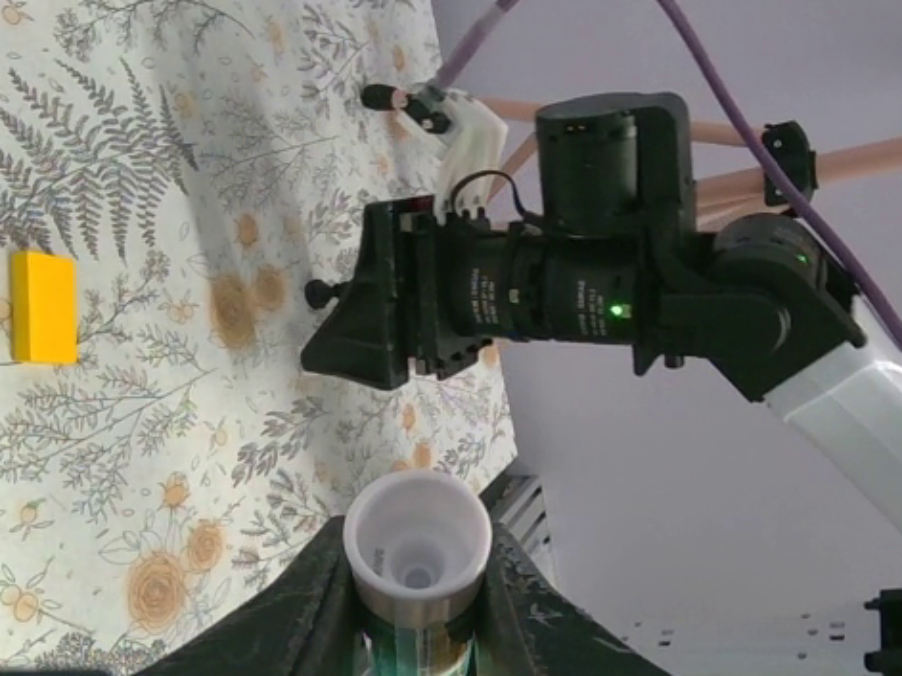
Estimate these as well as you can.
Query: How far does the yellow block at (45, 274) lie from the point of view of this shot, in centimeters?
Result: The yellow block at (45, 274) sits about 37.6 centimeters away.
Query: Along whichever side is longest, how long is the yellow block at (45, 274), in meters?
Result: Around 0.049 meters, longest side.
